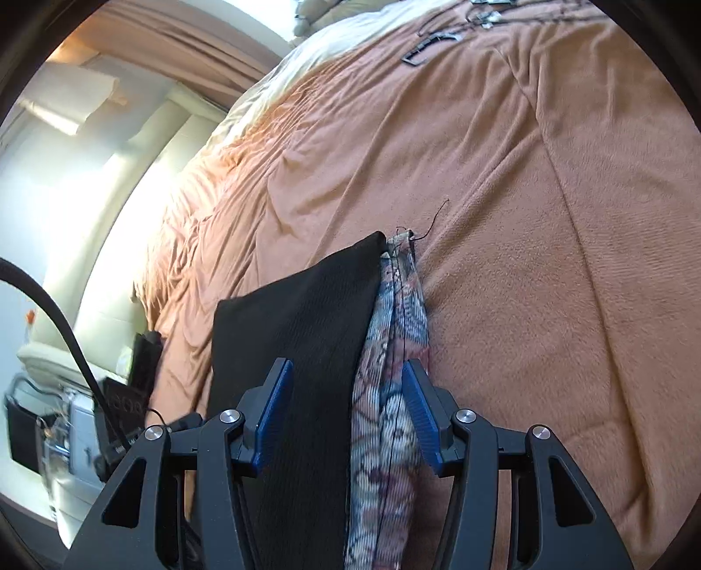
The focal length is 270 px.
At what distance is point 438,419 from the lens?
7.6 cm

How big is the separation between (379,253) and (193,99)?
190.2 centimetres

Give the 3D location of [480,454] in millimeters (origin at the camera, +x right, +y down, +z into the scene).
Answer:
(36, 42, 59)

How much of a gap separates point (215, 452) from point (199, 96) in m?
1.963

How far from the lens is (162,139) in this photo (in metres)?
1.142

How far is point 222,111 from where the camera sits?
1338 mm

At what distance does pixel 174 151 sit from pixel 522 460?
178.5 centimetres

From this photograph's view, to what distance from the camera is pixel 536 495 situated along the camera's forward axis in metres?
0.042

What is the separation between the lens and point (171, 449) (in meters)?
0.064

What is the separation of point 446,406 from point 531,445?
0.032 m

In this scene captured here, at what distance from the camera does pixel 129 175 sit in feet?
3.351

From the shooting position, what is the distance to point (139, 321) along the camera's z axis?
3.287 ft

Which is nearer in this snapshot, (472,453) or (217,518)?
(217,518)

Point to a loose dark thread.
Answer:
[437, 214]

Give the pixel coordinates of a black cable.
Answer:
[57,315]

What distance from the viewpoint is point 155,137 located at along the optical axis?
3.659ft

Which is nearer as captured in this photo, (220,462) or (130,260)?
(220,462)

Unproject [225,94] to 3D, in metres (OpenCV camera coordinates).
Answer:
(-0.723, -1.217, 1.195)

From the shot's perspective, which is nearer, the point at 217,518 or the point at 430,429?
the point at 217,518
